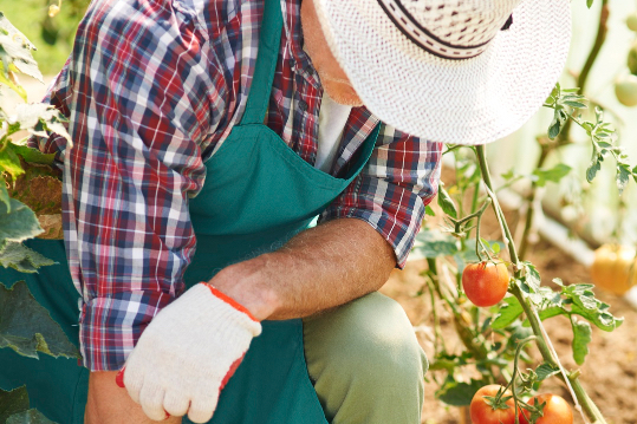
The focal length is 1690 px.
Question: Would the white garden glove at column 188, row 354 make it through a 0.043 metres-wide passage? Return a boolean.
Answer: false

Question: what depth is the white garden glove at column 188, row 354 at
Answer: approx. 1.73 metres

